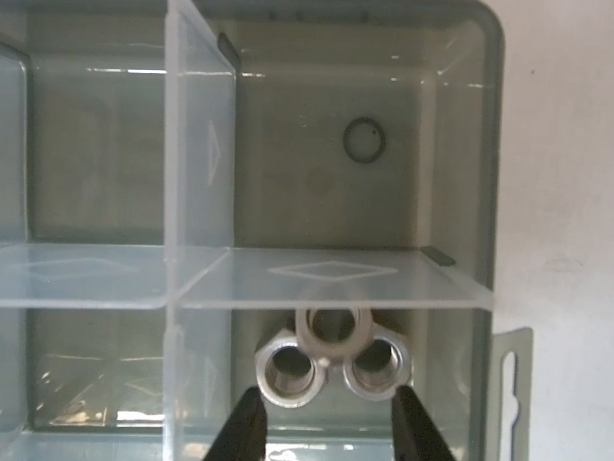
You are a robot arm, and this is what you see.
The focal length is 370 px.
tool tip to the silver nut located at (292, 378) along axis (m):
0.029
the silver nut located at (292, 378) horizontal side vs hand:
left
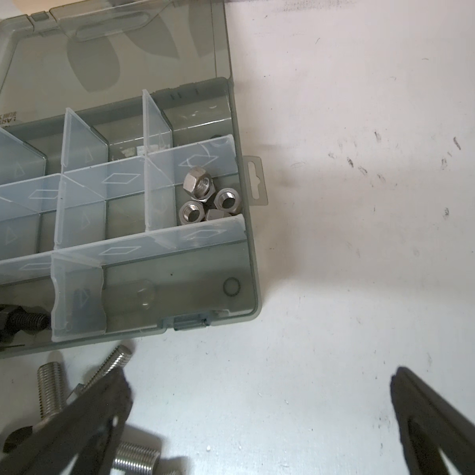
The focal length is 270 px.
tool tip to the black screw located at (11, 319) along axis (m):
0.116
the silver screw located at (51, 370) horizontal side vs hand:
left
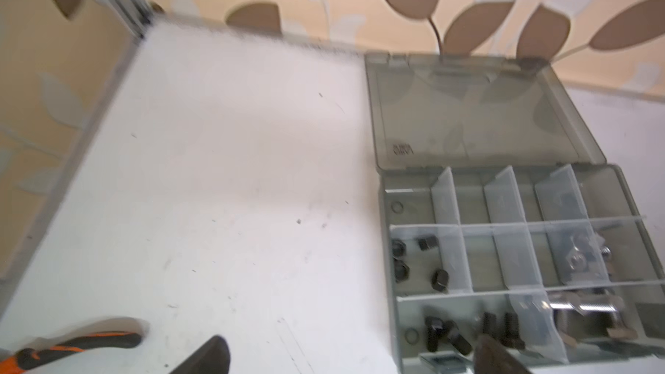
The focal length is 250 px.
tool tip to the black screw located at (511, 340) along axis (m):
0.112
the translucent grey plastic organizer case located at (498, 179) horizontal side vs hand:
right
